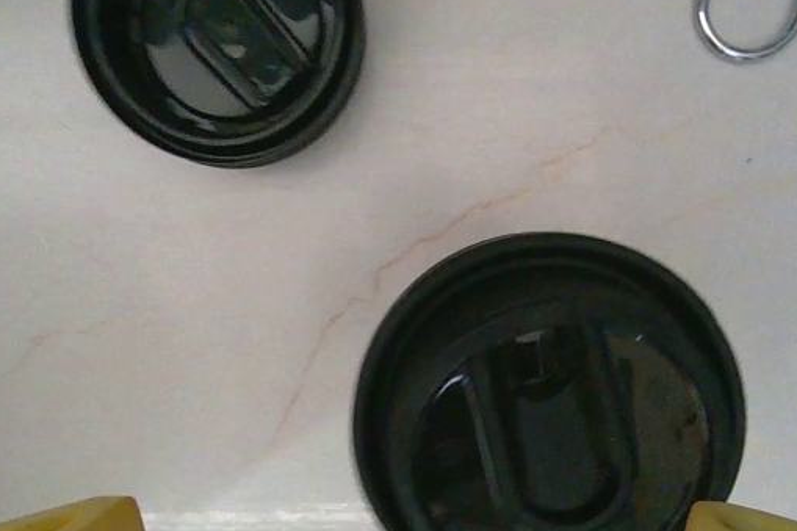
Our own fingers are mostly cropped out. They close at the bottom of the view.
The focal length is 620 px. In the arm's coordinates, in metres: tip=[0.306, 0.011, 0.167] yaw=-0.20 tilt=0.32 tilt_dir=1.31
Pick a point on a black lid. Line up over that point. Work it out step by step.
Black lid: at (219, 41)
Spot straight below the gripper: (412, 450)
Gap right in the image ≈ -0.063 m
Gap up in the image ≈ 0.105 m
Image right, in the arm's axes = (cos(yaw), sin(yaw)) = (cos(-0.20), sin(-0.20)) = (0.980, -0.199)
Image up, in the arm's axes = (-sin(yaw), cos(yaw)) = (0.199, 0.980)
Move = gap right × image right + gap up × image up = -0.063 × (0.980, -0.199) + 0.105 × (0.199, 0.980) = (-0.041, 0.115) m
Goal = tip + move = (0.306, 0.011) + (-0.041, 0.115) = (0.265, 0.126) m
Distance to move = √((-0.041)² + 0.115²) = 0.122 m
Lined up already (within 0.02 m)? 0.122 ≥ 0.02, so no
